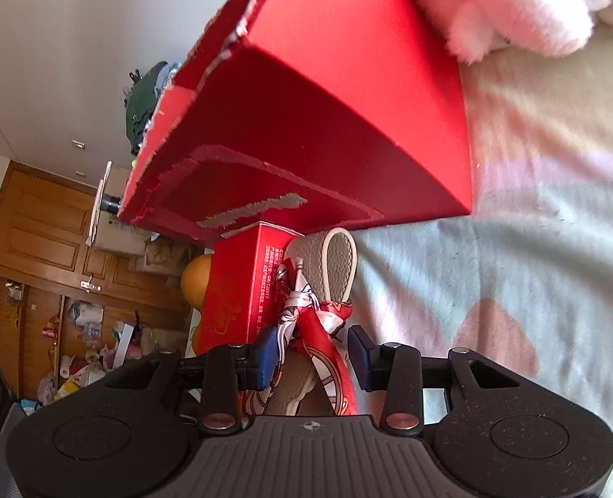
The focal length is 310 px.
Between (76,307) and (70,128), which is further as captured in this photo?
(76,307)

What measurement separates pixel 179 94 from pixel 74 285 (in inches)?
90.12

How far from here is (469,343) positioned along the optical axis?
0.13 m

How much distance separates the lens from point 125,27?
2.002 ft

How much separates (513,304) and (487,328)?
0.02m

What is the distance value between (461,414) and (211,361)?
6.8 cm

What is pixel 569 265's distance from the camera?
100mm

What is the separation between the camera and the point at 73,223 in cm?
190.1

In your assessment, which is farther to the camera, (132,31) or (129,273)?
(129,273)

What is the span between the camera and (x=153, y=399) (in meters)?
0.06

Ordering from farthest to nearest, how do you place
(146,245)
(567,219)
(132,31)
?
1. (146,245)
2. (132,31)
3. (567,219)

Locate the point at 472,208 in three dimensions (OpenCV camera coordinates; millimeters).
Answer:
(87, -22, 149)

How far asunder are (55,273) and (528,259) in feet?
8.62

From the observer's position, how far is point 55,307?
6.013 ft

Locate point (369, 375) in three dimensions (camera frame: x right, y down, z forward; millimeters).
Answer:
(20, 40, 93)

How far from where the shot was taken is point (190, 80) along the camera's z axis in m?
0.30

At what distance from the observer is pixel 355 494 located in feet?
0.12
